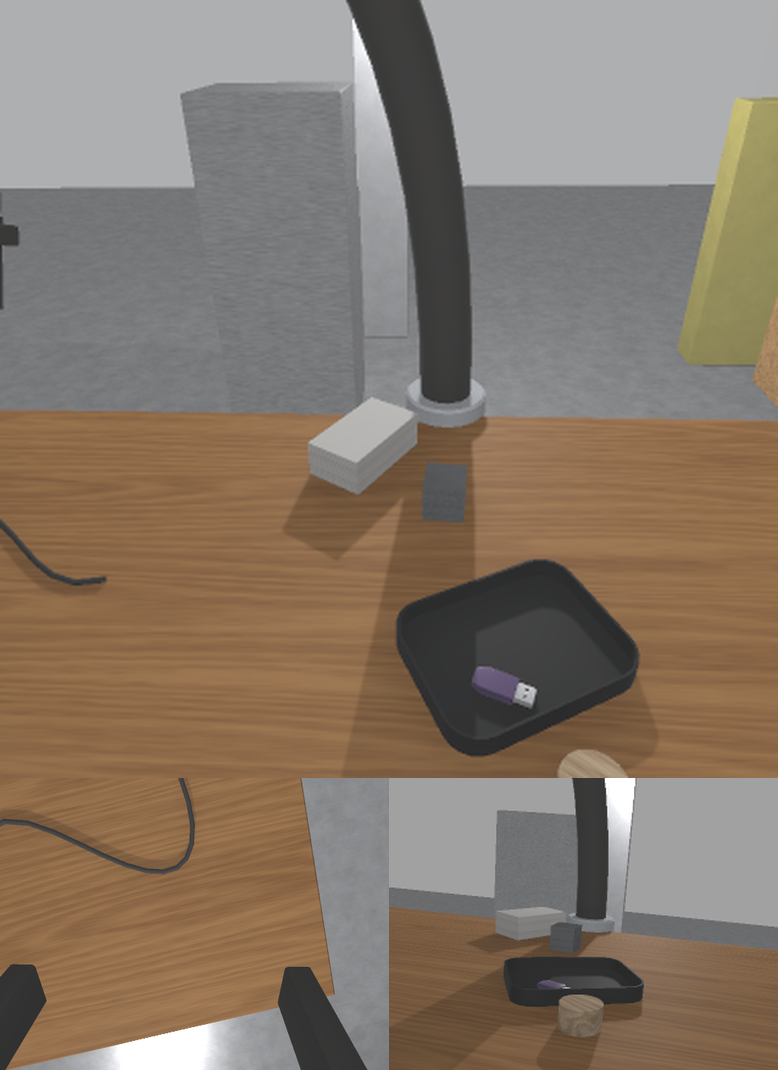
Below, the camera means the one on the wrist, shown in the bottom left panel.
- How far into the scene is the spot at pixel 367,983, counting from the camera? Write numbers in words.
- One hundred six centimetres.
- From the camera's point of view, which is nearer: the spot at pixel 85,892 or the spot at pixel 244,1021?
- The spot at pixel 85,892.
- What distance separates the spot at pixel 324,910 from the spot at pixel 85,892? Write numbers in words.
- Eighty-nine centimetres.
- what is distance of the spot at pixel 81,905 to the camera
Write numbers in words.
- Thirty centimetres.
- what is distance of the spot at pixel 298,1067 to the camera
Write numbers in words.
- One hundred eleven centimetres.
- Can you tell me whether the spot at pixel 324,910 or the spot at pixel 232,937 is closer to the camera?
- The spot at pixel 232,937.
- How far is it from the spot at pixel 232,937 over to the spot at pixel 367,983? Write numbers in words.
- Ninety-six centimetres.
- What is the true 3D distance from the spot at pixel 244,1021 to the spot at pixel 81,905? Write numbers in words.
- Ninety centimetres.
